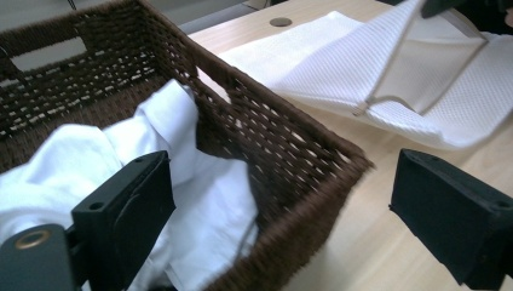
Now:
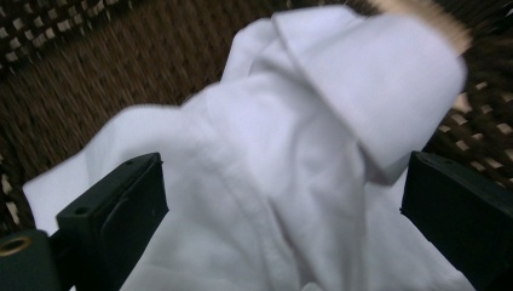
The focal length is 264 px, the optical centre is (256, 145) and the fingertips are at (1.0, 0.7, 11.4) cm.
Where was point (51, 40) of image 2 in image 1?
[42, 118]
